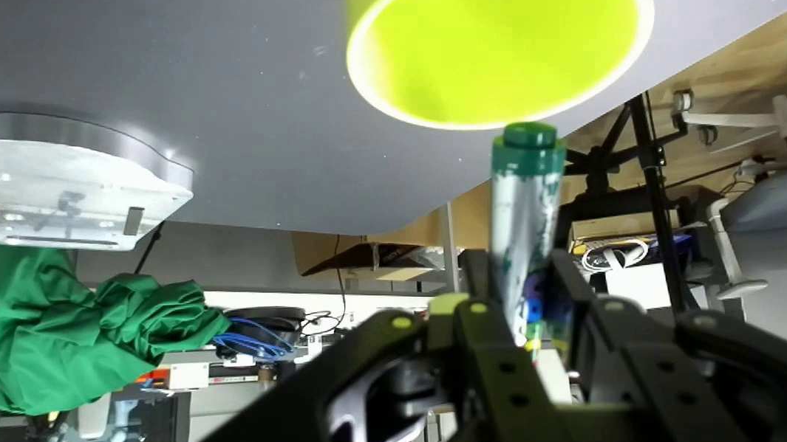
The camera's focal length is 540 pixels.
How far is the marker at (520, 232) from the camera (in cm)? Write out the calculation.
Real span ≈ 1.8 cm
Opposite edges: (489, 230), (554, 235)
Span in pixels = √((554 - 489)² + (235 - 230)²) = 65 px
Depth = focal length × real span / span in pixels = 540 × 1.8 / 65 = 15.0 cm
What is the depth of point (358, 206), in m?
0.592
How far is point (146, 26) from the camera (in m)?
0.277
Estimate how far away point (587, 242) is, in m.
2.204
